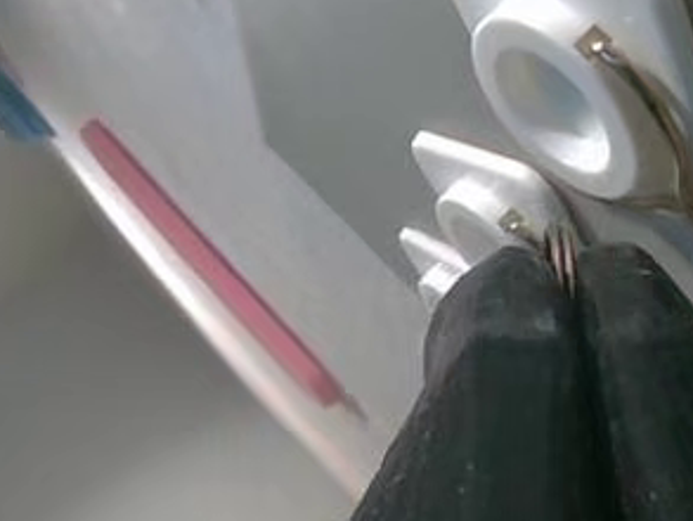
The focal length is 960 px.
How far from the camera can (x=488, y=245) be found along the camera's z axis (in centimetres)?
17.8

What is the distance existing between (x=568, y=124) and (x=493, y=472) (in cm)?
7.3

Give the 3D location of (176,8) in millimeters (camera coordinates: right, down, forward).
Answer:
(-51, -77, 300)

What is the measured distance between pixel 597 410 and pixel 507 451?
0.010 meters

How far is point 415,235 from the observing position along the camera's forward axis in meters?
0.234

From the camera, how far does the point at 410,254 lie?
0.794 ft

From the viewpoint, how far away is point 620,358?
0.228 feet

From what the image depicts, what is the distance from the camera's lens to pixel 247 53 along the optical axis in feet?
0.843

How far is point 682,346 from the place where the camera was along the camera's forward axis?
6.8 centimetres

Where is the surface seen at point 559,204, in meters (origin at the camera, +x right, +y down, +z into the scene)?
(0.036, -0.009, 0.156)

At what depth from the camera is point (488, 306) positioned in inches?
3.07

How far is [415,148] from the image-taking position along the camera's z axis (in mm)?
184

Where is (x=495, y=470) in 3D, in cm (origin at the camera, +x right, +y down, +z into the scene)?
(0.9, 1.3, 6.0)

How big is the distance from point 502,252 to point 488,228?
76 millimetres

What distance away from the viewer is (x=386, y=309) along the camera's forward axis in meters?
0.342

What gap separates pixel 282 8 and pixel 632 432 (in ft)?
0.538
